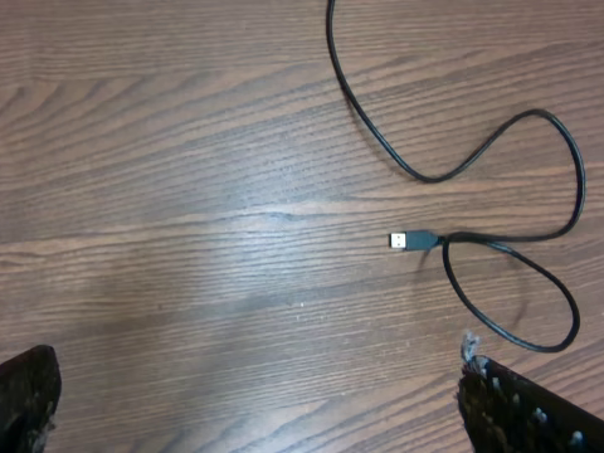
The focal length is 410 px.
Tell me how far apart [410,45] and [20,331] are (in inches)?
15.89

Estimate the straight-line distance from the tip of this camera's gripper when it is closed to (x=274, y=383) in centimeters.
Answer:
24.8

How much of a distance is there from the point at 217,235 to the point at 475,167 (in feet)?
0.788

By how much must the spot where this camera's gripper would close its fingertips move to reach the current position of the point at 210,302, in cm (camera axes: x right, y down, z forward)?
(-6.3, 2.6, 22.4)

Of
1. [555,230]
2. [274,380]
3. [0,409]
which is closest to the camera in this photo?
[0,409]

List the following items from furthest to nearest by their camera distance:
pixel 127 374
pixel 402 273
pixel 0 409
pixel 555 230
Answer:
pixel 555 230
pixel 402 273
pixel 127 374
pixel 0 409

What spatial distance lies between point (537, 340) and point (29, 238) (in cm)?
43.7

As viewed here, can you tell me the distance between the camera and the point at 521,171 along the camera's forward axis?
1.296 ft

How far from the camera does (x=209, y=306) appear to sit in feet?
1.045

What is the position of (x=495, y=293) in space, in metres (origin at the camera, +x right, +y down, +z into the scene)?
(0.170, 0.060, 0.377)

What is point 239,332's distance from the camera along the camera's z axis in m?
0.322

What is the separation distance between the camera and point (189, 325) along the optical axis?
12.35 inches

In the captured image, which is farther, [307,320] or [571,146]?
[571,146]

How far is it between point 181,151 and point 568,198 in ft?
1.172

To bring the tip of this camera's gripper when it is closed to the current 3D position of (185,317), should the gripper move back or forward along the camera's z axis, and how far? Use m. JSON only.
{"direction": "forward", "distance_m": 0.219}

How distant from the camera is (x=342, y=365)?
1.114ft

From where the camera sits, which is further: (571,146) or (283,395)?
(571,146)

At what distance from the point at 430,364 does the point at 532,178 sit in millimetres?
197

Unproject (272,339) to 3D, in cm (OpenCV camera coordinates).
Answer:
(-2.4, 9.0, 32.8)

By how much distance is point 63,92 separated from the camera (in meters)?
0.308

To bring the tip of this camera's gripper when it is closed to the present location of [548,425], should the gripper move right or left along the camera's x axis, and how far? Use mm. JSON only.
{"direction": "right", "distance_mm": 50}

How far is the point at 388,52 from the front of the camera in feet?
1.233

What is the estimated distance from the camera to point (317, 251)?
0.343 metres

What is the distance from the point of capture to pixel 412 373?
35.2 cm

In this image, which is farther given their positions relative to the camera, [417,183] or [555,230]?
[555,230]

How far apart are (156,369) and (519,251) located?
1.085ft

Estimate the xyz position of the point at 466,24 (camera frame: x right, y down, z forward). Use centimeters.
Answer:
(15.4, -19.0, 39.7)
